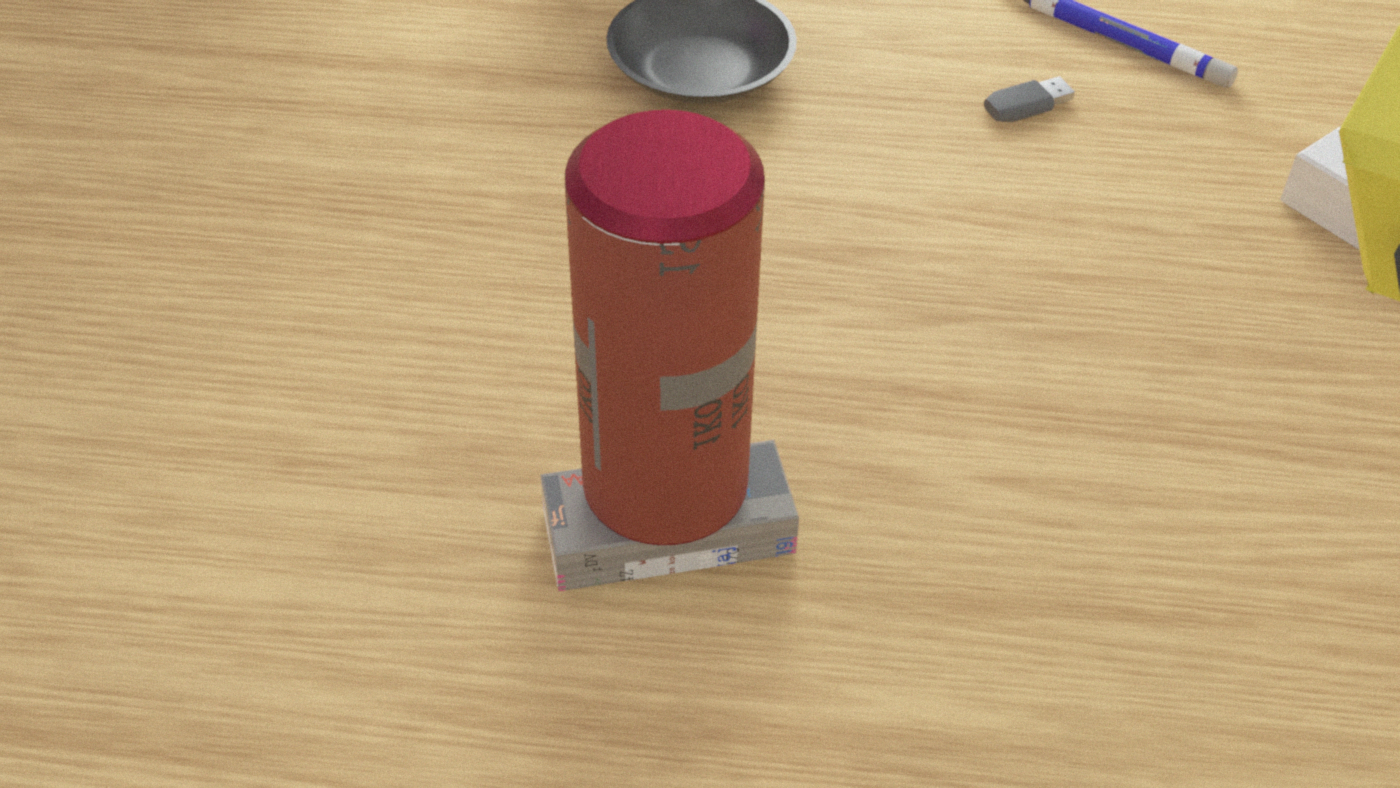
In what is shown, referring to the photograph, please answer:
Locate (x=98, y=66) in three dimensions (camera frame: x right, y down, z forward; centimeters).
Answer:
(-26.2, -14.3, 71.0)

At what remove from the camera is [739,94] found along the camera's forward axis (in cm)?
67.8

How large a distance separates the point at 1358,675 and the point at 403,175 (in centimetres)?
40.1

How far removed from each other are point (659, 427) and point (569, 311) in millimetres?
155

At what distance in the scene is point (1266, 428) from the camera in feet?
1.886

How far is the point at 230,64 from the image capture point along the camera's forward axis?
28.04 inches

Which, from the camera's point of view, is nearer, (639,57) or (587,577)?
(587,577)

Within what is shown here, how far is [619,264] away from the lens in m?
0.422

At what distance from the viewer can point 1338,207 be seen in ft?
2.088

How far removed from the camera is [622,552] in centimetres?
51.3

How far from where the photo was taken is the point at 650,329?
43.6cm

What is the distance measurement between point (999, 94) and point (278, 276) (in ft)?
1.010

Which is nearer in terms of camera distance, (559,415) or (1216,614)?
(1216,614)

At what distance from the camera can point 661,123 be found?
0.439 metres

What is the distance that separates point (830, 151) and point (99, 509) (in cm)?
31.9

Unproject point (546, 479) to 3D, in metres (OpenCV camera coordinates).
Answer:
(-0.050, 0.028, 0.528)

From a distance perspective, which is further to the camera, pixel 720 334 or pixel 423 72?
pixel 423 72
